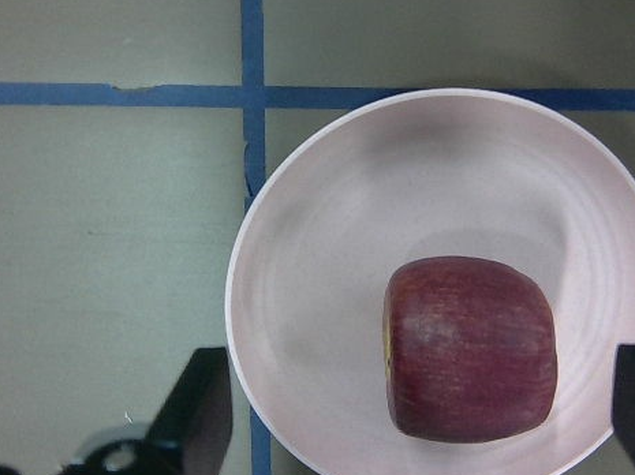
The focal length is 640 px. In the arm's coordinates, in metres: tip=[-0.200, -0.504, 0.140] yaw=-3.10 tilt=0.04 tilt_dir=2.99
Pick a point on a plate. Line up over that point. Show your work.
Plate: pixel (432, 172)
Spot straight below the gripper: (395, 226)
Offset right in the picture ≈ 0.017 m
Offset up in the picture ≈ 0.025 m
Picture right, in the arm's axes = (cos(yaw), sin(yaw)) = (cos(-3.10), sin(-3.10)) = (-0.999, -0.042)
Picture up, in the arm's axes = (-sin(yaw), cos(yaw)) = (0.042, -0.999)
Move = offset right × picture right + offset up × picture up = 0.017 × (-0.999, -0.042) + 0.025 × (0.042, -0.999) = (-0.016, -0.026) m
New position = tip + move = (-0.200, -0.504) + (-0.016, -0.026) = (-0.216, -0.530) m
Distance to move = √((-0.016)² + (-0.026)²) = 0.031 m
Lined up before the move (within 0.02 m)? 0.031 ≥ 0.02, so no
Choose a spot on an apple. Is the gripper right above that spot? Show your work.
Apple: pixel (470, 356)
Spot straight below the gripper: (395, 226)
Offset right in the picture ≈ 0.024 m
Offset up in the picture ≈ -0.029 m
Picture right, in the arm's axes = (cos(yaw), sin(yaw)) = (cos(-3.10), sin(-3.10)) = (-0.999, -0.042)
Picture up, in the arm's axes = (-sin(yaw), cos(yaw)) = (0.042, -0.999)
Move = offset right × picture right + offset up × picture up = 0.024 × (-0.999, -0.042) + (-0.029) × (0.042, -0.999) = (-0.025, 0.028) m
New position = tip + move = (-0.200, -0.504) + (-0.025, 0.028) = (-0.225, -0.476) m
Distance to move = √((-0.025)² + 0.028²) = 0.038 m
Lined up (within 0.02 m)? 0.038 ≥ 0.02, so no
